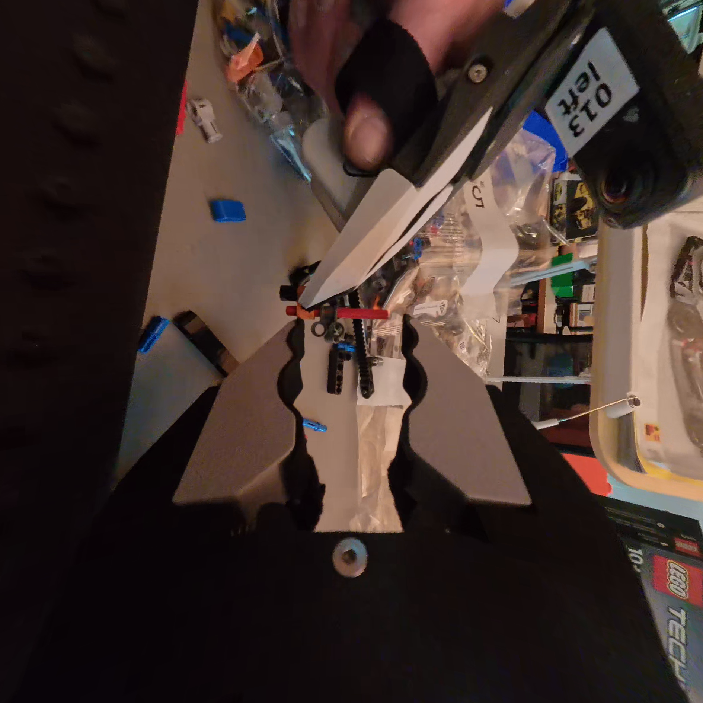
### Estimate how far from the lens the red axle located at (361, 313) is. [cm] Leave out the unit.
13.8

### Ranking the spot at pixel (93, 520) and the blue tile located at (227, 210) by distance from the camera, which comes out farther?
blue tile located at (227, 210)

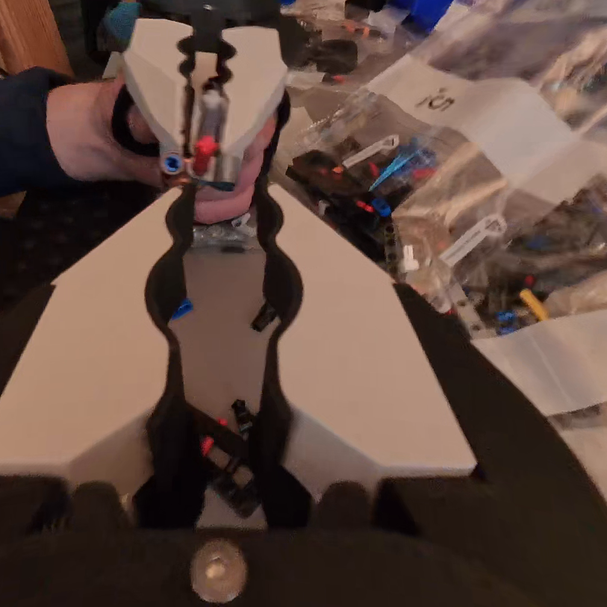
### Estimate how far from the lens the spot at pixel (551, 134) is. [cm] Leave out the unit.
27.4

### Ranking the red pin located at (205, 147) and the spot at pixel (586, 309) by distance from the camera, which comes out farther?
spot at pixel (586, 309)

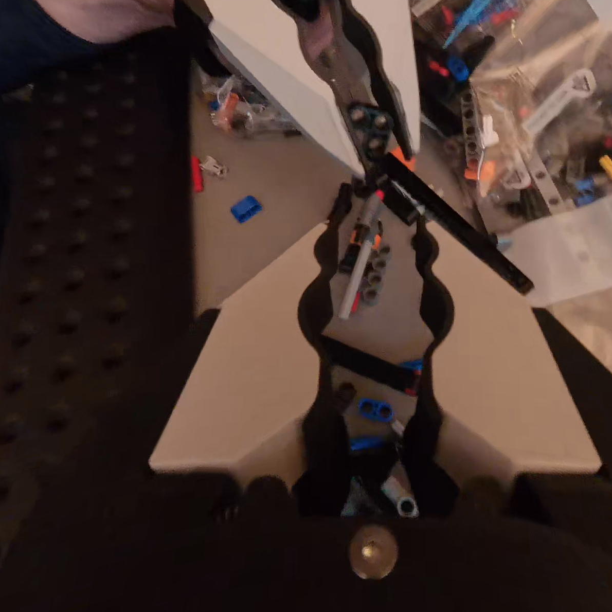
### Estimate how far from the lens the spot at pixel (577, 179) is. [cm] Leave out the unit.
17.9

### Ranking the spot at pixel (366, 435) and the spot at pixel (127, 223) by distance from the camera, which comes out farther?
spot at pixel (127, 223)

